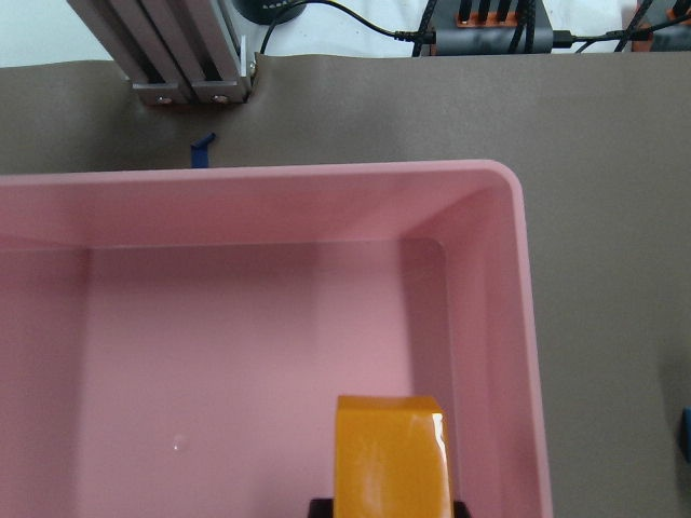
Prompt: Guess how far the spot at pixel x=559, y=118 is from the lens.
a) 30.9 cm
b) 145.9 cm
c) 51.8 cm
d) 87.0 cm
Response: a

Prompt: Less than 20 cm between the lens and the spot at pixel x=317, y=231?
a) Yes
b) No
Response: b

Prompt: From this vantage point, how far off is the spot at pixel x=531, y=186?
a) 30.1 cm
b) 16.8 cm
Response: a

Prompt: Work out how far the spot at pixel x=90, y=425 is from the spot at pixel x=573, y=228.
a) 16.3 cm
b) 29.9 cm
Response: b

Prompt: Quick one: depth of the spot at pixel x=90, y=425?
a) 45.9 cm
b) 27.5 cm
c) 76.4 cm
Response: b

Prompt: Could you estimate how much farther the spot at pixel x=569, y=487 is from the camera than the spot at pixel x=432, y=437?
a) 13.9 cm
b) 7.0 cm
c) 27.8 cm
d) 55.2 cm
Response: a

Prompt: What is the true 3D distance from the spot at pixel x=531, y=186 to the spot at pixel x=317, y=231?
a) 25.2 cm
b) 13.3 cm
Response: b

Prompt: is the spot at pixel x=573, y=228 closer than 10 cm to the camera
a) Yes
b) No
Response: b

